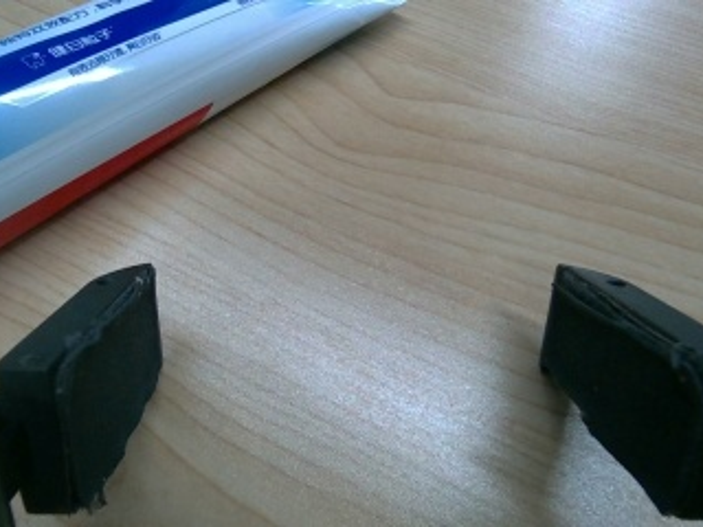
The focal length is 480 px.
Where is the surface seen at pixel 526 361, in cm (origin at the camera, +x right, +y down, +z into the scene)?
(3.7, 2.1, 10.7)

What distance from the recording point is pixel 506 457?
9.7 cm

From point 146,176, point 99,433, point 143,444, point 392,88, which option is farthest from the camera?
point 392,88

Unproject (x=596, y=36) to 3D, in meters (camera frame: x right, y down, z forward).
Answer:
(0.078, -0.073, 0.160)

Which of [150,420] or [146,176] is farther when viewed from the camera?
[146,176]

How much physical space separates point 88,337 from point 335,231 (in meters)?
0.068

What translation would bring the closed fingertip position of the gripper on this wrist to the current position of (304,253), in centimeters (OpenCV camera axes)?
(-1.0, -0.9, 0.3)

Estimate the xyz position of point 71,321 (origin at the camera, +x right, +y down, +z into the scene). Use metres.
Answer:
(-0.039, 0.008, 0.063)

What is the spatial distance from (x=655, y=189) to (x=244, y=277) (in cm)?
10.9

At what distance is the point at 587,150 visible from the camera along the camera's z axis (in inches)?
5.38

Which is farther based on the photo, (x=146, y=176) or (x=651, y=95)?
(x=651, y=95)

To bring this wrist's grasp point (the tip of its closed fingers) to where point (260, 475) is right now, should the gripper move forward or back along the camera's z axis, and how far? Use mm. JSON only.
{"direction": "back", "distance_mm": 21}

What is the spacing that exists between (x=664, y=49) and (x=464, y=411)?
0.136 metres

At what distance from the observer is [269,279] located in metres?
0.111

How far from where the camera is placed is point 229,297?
0.109m

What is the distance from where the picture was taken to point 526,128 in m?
0.139

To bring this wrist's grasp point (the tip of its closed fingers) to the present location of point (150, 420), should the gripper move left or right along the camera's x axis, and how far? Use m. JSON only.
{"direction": "left", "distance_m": 0.040}

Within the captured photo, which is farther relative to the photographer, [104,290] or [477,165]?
[477,165]

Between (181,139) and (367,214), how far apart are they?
57 millimetres

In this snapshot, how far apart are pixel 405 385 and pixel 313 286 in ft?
0.099

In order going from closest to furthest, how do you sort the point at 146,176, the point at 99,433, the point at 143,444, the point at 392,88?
the point at 99,433 < the point at 143,444 < the point at 146,176 < the point at 392,88

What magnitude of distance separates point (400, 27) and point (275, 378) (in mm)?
121

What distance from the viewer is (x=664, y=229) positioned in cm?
12.6

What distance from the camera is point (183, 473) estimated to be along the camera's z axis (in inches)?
3.56

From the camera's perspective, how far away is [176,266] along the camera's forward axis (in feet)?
0.365

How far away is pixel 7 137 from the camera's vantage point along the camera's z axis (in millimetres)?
92

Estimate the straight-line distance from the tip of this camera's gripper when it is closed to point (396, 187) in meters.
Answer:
0.032
